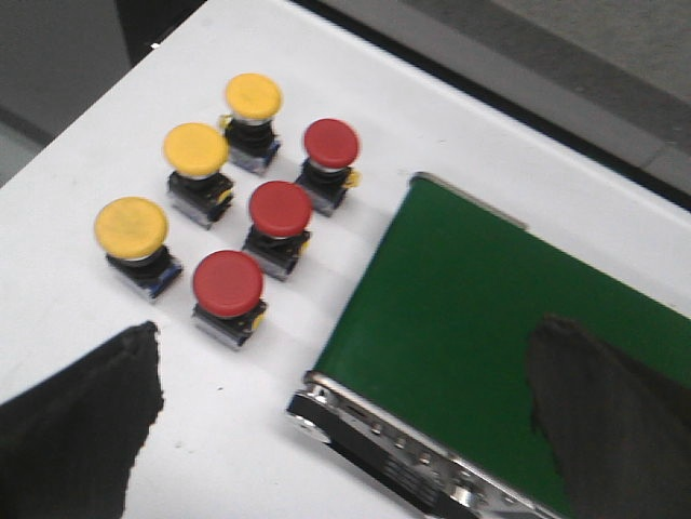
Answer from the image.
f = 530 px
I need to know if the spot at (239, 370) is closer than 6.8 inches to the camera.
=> No
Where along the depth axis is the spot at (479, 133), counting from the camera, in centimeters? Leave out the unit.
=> 46.7
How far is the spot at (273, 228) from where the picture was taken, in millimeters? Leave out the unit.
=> 306
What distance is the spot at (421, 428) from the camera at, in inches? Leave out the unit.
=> 10.8
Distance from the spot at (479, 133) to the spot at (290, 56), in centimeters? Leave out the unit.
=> 17.9
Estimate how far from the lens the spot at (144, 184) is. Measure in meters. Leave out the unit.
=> 0.385
